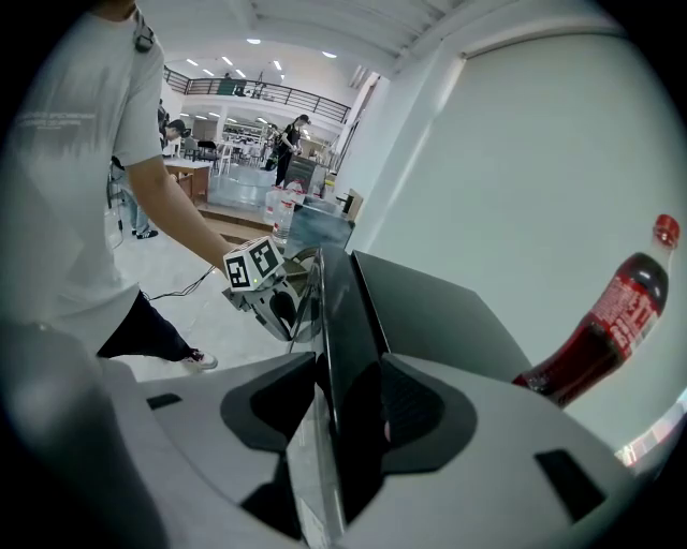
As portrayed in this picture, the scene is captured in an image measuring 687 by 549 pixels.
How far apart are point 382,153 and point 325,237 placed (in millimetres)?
859

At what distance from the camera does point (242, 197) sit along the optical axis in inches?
92.17

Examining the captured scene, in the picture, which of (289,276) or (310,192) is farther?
(310,192)

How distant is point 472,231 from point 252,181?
413.3cm

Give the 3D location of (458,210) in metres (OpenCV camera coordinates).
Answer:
(0.550, -0.328, 0.684)

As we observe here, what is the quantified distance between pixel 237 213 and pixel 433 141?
2.41 metres

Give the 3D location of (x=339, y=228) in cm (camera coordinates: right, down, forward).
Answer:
(-7.3, -40.5, 134.8)

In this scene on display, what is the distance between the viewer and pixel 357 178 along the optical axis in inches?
64.47

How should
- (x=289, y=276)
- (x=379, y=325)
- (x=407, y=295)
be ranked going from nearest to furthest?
(x=379, y=325) < (x=407, y=295) < (x=289, y=276)

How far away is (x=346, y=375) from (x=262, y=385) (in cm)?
5.4

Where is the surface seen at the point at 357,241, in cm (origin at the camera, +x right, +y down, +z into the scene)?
(8.8, -31.6, 145.3)

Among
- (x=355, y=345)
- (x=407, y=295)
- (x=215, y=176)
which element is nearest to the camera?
(x=355, y=345)

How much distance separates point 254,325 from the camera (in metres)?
1.16

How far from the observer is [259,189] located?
2829 mm

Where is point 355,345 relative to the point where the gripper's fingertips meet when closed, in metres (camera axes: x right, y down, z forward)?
(0.012, -0.003, 0.006)

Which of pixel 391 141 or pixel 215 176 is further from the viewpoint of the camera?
pixel 215 176

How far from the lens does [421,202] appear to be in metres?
0.95

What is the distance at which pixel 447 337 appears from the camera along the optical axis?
0.494ft

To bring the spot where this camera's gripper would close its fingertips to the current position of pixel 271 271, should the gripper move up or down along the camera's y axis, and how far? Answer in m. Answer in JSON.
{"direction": "up", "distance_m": 0.061}

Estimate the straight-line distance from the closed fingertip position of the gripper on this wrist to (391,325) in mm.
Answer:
56

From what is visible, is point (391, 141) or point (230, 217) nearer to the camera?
point (391, 141)

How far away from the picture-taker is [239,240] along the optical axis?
5.768 ft

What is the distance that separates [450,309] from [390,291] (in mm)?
98

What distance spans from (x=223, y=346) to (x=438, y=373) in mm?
1334

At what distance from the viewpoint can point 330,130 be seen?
4795 mm

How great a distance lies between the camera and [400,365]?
0.09 meters

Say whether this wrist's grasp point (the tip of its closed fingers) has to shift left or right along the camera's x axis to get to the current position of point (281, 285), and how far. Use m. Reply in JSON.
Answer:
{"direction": "left", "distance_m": 0.132}
